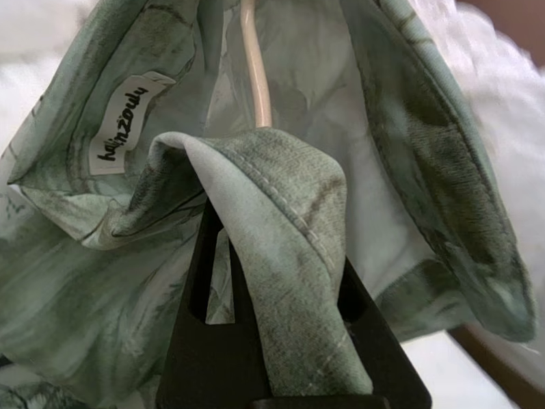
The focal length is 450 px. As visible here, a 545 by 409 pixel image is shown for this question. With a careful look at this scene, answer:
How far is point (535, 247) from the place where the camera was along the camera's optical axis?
2.880ft

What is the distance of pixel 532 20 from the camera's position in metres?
1.950

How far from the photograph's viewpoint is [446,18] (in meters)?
1.481

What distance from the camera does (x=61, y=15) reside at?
0.753 m

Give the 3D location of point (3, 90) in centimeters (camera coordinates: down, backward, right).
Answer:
(-18.2, -65.7, -42.8)

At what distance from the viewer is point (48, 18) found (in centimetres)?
73.6

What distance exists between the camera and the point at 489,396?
515 millimetres

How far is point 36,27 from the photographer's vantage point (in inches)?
28.57

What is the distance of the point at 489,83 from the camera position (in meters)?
1.018

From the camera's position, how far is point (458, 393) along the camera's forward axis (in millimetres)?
493
